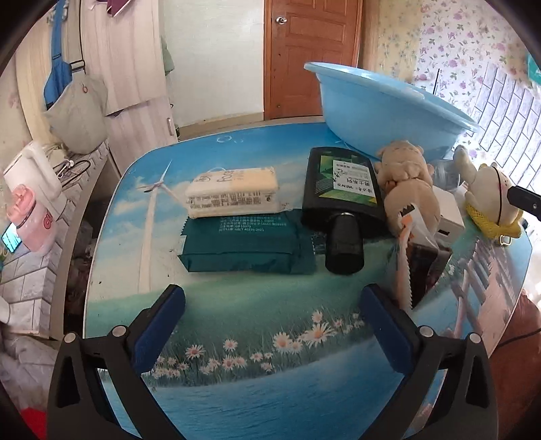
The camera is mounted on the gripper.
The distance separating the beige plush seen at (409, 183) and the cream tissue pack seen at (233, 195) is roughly 12.3 centimetres.
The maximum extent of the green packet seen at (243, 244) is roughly 8.4 centimetres.
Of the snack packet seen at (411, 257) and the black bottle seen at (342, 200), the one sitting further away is the black bottle.
